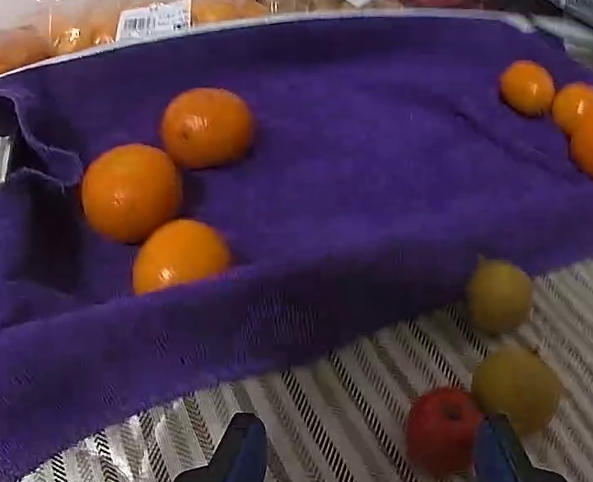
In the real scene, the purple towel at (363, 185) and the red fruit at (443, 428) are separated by 125 millimeters, point to point.
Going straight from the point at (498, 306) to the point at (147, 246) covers 115 millimeters.
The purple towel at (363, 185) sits 222 millimeters from the camera.
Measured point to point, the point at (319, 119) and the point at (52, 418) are 197 millimeters apart.
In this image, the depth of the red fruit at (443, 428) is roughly 122 millimeters.
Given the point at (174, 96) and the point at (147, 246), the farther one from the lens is the point at (174, 96).
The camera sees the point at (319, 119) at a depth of 266 millimeters.
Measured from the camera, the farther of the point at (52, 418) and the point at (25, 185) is the point at (25, 185).
